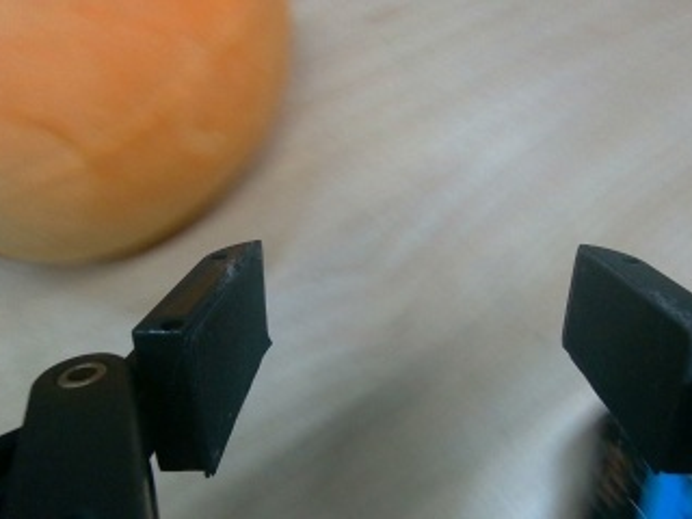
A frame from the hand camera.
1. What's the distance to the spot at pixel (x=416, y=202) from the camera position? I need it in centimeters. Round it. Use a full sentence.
The range from the camera to the spot at pixel (x=416, y=202) is 19cm.
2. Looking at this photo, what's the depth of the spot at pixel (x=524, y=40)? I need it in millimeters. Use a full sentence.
The distance from the camera to the spot at pixel (x=524, y=40) is 215mm.
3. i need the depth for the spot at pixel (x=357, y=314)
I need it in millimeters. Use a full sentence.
From where the picture was taken, the spot at pixel (x=357, y=314) is about 170mm away.
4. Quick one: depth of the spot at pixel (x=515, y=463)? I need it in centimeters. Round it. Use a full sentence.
The spot at pixel (x=515, y=463) has a depth from the camera of 15cm.
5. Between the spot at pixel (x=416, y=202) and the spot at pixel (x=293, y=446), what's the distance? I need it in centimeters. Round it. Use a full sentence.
A straight line from the spot at pixel (x=416, y=202) to the spot at pixel (x=293, y=446) would be 10cm long.
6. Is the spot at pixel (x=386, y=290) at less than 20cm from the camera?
Yes
